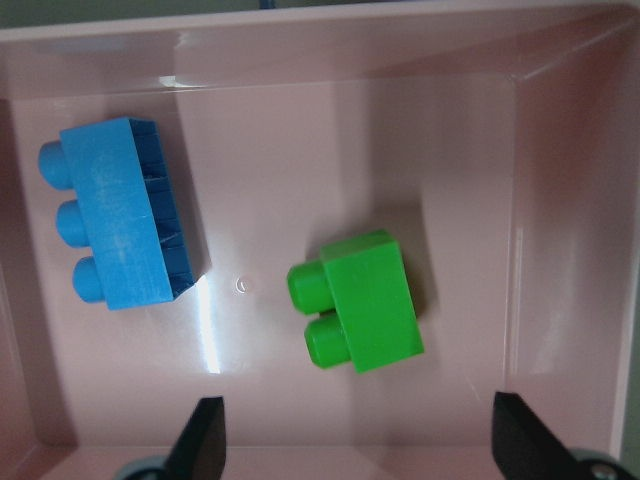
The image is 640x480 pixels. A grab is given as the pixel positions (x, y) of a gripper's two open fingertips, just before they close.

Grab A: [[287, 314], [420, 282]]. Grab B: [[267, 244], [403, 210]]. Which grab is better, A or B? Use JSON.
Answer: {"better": "A", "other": "slips"}

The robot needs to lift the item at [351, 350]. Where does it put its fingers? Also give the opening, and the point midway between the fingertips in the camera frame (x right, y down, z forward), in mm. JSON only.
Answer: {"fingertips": [[282, 316], [425, 279]], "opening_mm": 83, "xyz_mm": [18, 33, 262]}

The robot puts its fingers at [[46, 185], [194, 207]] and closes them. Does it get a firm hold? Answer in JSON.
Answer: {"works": true}

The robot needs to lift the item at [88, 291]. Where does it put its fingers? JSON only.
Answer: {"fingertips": [[70, 256], [186, 176]]}

